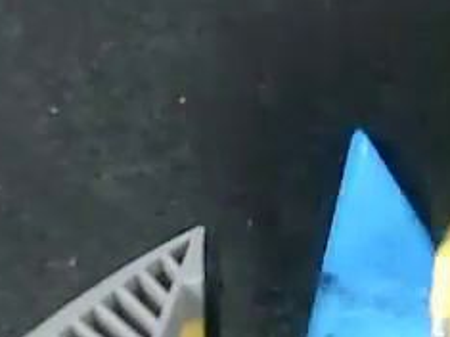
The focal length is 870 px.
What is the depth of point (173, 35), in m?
0.118
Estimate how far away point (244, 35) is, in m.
0.117
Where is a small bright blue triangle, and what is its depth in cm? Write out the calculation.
Pixel: (364, 284)
Endpoints: (317, 291), (429, 317)
Size in the image = sqrt((429 - 317)^2 + (317 - 291)^2) = 115 px
Actual size: about 1.6 cm
Depth = focal length * actual size / size in the image = 870 * 1.6 / 115 = 12.1 cm
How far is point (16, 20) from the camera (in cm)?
11.9
